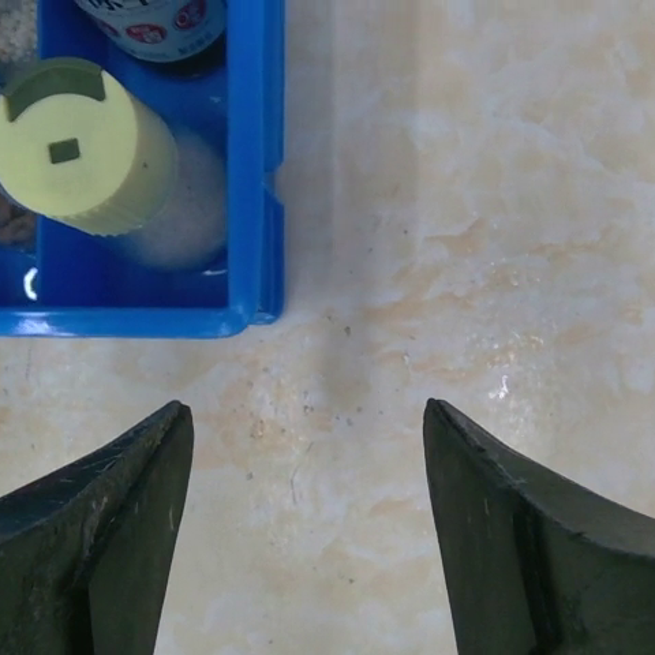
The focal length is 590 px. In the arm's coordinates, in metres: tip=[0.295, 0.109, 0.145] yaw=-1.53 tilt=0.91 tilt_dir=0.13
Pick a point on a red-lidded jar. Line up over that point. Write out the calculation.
Red-lidded jar: pixel (168, 33)
Where the gripper would land: (344, 385)
Error right in the picture ≈ -0.065 m
Error up in the picture ≈ 0.141 m
Picture right, in the arm's axes = (cos(yaw), sin(yaw)) = (cos(-1.53), sin(-1.53)) = (0.041, -0.999)
Picture up, in the arm's axes = (-sin(yaw), cos(yaw)) = (0.999, 0.041)
Move = error right × picture right + error up × picture up = -0.065 × (0.041, -0.999) + 0.141 × (0.999, 0.041) = (0.138, 0.071) m
New position = tip + move = (0.295, 0.109) + (0.138, 0.071) = (0.433, 0.180) m
Length of the move = √(0.138² + 0.071²) = 0.155 m
Lined up before the move (within 0.02 m)? 0.155 ≥ 0.02, so no
